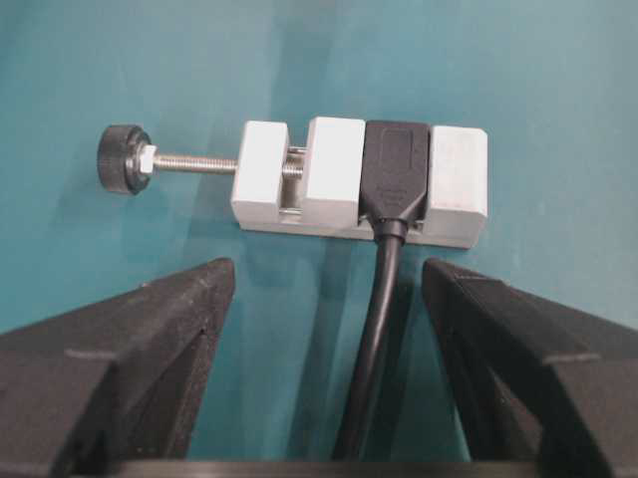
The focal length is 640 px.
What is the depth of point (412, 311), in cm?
16.5
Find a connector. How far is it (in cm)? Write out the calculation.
Pixel: (393, 193)
Edges: (361, 179), (427, 183)
Apparent size = √((427 − 361)² + (183 − 179)²) = 66 px
Physical size ≈ 1.6 cm
Distance = focal length × physical size ÷ apparent size = 640 × 1.6 ÷ 66 = 15.5 cm
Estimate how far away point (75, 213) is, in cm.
18.0
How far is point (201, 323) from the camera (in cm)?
13.8
